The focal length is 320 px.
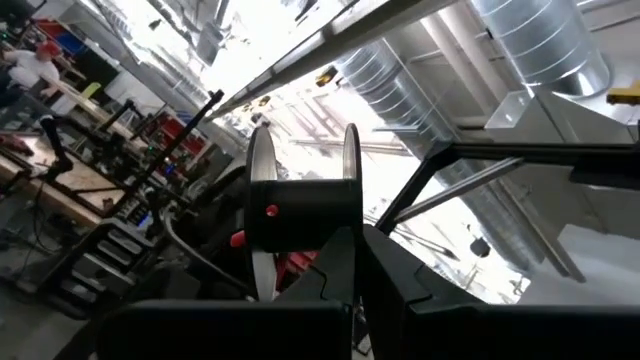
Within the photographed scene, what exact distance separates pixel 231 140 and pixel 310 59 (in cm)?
338.8

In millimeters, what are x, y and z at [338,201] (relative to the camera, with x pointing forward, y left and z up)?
(112, -6, -6)

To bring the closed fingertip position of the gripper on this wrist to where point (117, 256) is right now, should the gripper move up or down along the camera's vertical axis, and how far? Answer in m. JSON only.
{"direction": "down", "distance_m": 0.028}

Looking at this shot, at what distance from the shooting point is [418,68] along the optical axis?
280.0 cm

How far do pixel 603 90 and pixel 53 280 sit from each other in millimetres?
2030

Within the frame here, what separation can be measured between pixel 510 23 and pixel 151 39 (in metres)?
5.144

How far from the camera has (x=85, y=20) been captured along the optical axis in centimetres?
459.0

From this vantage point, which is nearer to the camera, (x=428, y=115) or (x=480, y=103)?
(x=480, y=103)

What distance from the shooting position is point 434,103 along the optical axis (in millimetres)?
2936

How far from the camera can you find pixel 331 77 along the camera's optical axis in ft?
11.812

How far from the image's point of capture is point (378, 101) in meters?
2.908

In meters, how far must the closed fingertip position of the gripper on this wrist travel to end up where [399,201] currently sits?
0.711

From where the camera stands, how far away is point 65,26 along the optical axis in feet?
14.838

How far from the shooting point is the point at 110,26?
4697 mm

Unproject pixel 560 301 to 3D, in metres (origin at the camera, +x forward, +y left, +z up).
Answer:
(2.830, -2.109, -1.050)

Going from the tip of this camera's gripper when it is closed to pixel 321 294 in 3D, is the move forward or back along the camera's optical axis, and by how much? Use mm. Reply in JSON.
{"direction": "back", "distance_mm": 49}

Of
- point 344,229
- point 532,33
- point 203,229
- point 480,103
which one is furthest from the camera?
point 480,103

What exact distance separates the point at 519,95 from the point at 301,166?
4.080 metres

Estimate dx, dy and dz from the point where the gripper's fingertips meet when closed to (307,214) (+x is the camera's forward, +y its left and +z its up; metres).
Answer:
(0.003, 0.015, 0.008)

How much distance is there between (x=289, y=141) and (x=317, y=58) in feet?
11.405

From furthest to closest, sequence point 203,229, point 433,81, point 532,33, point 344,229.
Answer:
point 433,81
point 532,33
point 203,229
point 344,229

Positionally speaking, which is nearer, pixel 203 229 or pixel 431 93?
pixel 203 229

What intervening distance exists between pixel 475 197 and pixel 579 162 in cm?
289.3

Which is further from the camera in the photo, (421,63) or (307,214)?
(421,63)

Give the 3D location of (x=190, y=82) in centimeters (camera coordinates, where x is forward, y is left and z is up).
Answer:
(519.2, 212.0, 161.6)

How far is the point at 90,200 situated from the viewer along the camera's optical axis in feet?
6.619

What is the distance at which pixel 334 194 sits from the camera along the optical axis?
11.3 cm
